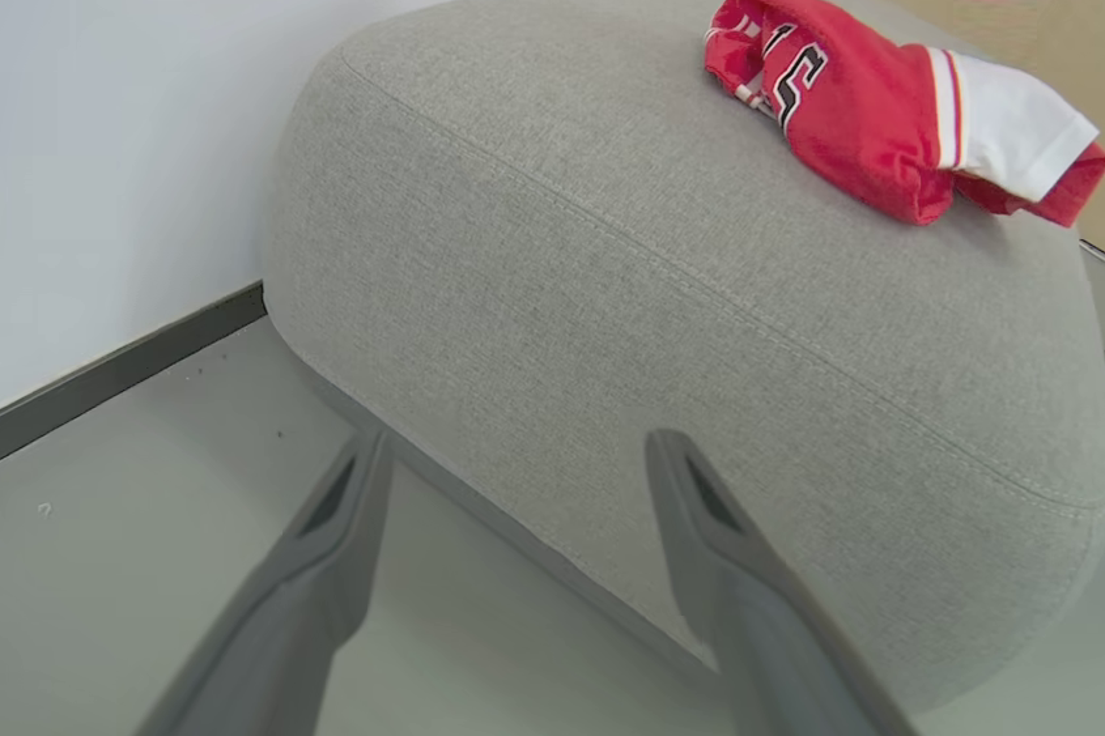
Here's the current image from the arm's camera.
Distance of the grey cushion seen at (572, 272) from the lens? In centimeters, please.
Its depth is about 33.9 centimeters.
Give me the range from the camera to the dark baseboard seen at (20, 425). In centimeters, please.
Estimated at 49.7 centimeters.
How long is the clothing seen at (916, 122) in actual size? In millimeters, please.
I'd say 241 millimeters.
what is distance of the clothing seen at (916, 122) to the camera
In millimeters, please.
Depth: 343 millimeters.
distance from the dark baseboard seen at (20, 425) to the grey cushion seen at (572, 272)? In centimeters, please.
~47.4 centimeters
